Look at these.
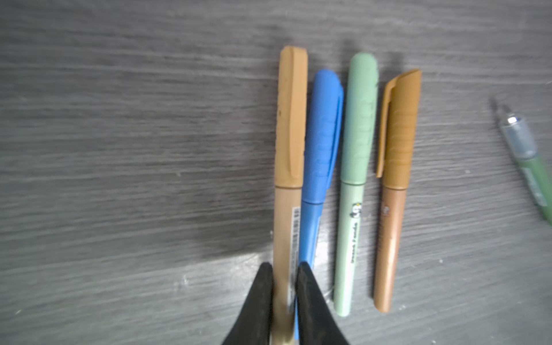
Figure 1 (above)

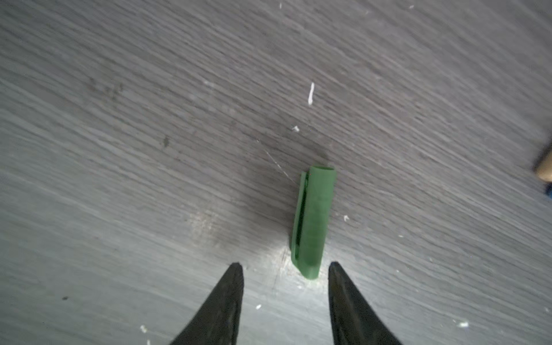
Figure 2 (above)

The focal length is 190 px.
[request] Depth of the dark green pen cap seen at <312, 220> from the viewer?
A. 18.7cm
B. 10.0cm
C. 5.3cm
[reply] B. 10.0cm
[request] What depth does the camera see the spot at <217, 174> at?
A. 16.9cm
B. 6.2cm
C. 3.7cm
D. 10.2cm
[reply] D. 10.2cm
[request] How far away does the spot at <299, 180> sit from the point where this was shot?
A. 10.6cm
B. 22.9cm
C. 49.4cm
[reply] A. 10.6cm
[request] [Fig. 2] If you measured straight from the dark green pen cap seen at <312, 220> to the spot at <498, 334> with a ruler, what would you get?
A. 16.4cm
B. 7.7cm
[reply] A. 16.4cm
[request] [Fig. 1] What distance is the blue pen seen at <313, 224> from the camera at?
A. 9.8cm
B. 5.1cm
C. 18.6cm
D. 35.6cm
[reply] A. 9.8cm
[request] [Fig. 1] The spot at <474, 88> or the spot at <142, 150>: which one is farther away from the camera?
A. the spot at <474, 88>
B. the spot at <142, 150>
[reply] A. the spot at <474, 88>
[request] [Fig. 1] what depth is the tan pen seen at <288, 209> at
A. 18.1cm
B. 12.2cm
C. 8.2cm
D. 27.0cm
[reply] C. 8.2cm
